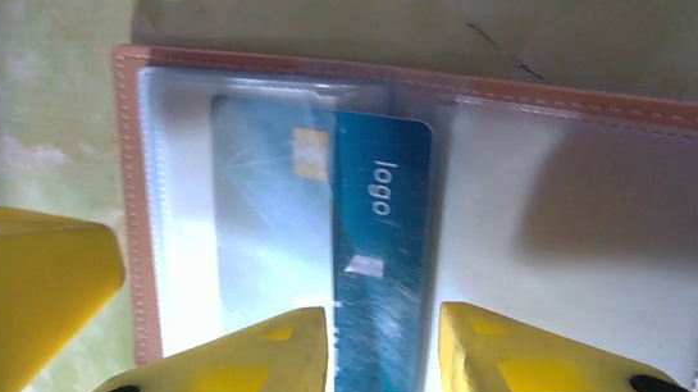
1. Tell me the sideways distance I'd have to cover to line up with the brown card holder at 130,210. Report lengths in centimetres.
7.6 cm to the left, roughly.
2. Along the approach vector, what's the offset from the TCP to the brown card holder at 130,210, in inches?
About 2.3 in, forward only.
